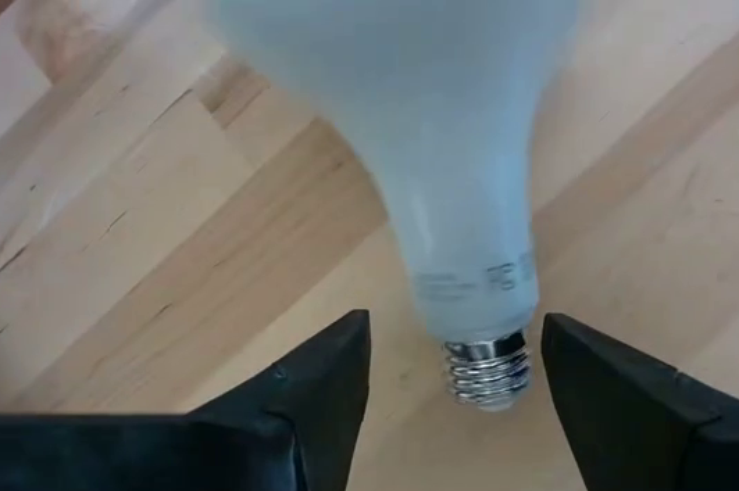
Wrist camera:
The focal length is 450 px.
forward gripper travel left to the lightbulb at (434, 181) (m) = 0.013
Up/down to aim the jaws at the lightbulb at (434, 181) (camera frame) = up
